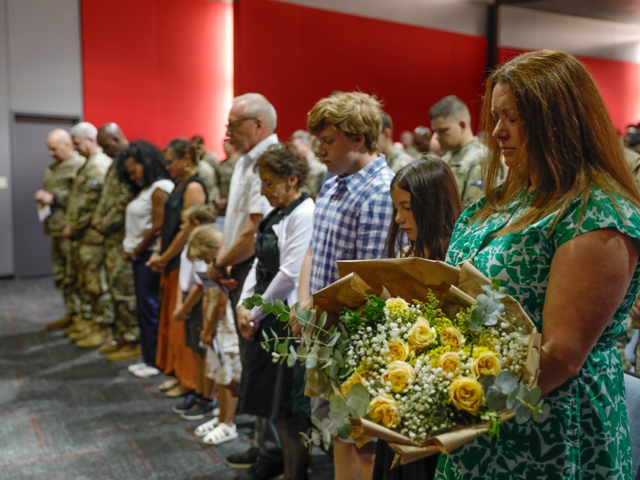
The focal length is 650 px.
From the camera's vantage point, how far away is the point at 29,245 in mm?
8309

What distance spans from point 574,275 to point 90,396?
3.63 meters

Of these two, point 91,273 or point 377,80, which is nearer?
point 91,273

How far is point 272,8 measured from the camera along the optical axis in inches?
330

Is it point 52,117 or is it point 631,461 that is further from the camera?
point 52,117

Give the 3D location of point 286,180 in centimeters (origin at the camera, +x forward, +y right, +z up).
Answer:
(264, -13, 24)

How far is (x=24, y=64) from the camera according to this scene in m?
7.94

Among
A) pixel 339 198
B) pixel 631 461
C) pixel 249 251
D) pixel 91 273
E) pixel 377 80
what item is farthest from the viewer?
pixel 377 80

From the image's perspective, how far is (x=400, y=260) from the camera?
1.16 meters

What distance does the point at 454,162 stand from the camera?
3836 mm

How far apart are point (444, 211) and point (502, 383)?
94 centimetres

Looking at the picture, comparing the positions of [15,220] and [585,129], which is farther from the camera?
[15,220]

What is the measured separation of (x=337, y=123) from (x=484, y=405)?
1.44 meters

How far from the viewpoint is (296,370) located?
2.56 meters

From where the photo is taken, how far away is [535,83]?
3.77 ft

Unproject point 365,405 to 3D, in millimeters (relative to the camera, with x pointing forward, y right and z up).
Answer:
(994, 69, -253)

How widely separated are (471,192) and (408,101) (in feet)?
22.2

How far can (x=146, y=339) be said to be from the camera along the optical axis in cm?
444

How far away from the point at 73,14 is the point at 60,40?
38 centimetres

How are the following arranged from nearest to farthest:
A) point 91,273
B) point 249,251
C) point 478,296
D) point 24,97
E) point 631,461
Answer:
1. point 478,296
2. point 631,461
3. point 249,251
4. point 91,273
5. point 24,97

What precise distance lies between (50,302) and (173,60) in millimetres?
3706

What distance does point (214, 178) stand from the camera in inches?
262

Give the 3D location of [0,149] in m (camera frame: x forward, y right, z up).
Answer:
(7.97, -3.87, 1.10)
